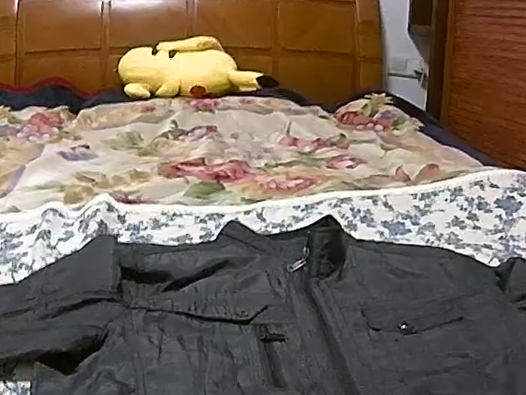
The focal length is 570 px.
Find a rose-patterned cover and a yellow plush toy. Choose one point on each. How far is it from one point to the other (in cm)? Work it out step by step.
Rose-patterned cover: pixel (56, 168), depth ~ 119.9 cm
Yellow plush toy: pixel (194, 64), depth ~ 180.2 cm
Difference across the image ~ 54.4 cm
Depth difference = 180.2 - 119.9 = 60.3 cm
Distance = sqrt(difference across the image**2 + depth difference**2) = sqrt(54.4**2 + 60.3**2) = 81.2 cm
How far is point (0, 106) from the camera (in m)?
1.64
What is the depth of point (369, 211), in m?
0.92
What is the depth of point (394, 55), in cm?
216.1
